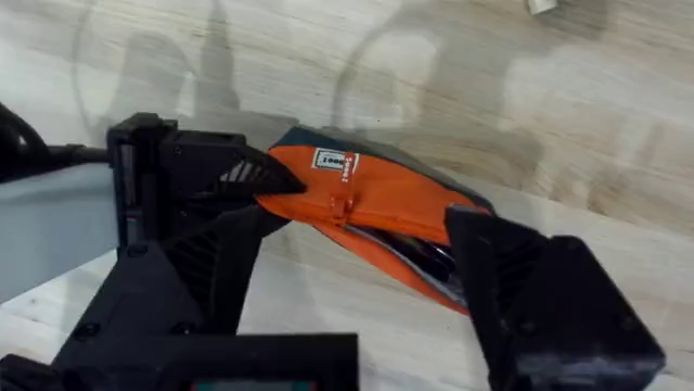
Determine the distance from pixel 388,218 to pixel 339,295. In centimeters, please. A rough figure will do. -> 17 centimeters
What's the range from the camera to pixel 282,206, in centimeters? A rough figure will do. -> 30 centimeters
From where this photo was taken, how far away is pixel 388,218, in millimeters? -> 279 millimeters
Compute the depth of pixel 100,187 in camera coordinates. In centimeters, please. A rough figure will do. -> 24 centimeters
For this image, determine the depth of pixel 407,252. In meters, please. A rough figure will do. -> 0.30 meters
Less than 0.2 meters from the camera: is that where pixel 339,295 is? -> no
